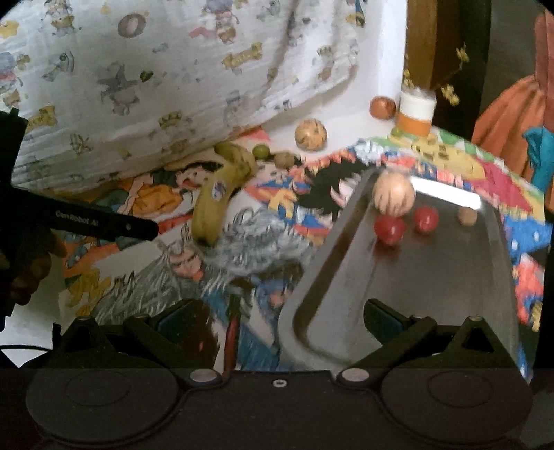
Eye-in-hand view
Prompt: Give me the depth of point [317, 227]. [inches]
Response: 10.7 inches

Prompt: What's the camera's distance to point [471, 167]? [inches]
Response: 15.3 inches

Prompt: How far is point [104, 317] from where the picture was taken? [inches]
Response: 7.0 inches

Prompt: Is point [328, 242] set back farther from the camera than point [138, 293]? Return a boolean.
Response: true

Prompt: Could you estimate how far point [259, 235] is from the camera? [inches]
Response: 10.4 inches

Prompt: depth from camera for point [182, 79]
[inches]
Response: 11.0 inches

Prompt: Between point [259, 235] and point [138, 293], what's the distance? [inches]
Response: 5.2 inches

